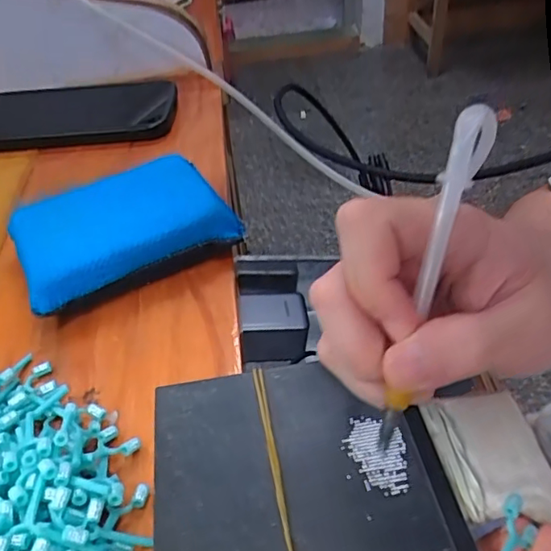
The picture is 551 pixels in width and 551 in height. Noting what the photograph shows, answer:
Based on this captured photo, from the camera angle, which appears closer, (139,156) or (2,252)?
(2,252)

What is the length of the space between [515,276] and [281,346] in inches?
14.70

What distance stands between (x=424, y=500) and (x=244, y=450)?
0.07 metres

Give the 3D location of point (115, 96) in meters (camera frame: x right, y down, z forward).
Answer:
(-0.136, -0.152, 0.467)

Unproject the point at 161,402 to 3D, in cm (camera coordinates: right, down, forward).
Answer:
(-4.9, 5.5, 23.8)

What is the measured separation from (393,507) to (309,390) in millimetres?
59

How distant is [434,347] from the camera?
176 millimetres

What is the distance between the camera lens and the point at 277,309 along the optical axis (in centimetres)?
56.5

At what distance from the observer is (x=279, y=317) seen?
55.6cm

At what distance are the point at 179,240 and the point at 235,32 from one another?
7.609 ft

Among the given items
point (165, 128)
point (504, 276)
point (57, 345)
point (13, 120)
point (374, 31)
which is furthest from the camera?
point (374, 31)

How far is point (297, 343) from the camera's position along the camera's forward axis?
55.2cm

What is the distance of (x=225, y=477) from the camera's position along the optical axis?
21.0 cm

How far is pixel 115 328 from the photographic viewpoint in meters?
0.27

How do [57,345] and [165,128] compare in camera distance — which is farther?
[165,128]

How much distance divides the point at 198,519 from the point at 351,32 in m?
2.64

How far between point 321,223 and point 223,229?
1.41 m

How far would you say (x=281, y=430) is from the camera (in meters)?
0.22

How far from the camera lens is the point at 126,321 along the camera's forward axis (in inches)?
10.91

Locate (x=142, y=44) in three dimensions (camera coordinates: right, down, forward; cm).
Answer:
(-11.1, -19.3, 45.9)

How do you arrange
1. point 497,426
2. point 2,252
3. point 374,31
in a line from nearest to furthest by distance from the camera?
point 497,426 < point 2,252 < point 374,31

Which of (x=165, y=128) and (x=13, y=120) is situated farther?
(x=13, y=120)

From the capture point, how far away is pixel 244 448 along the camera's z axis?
219 mm
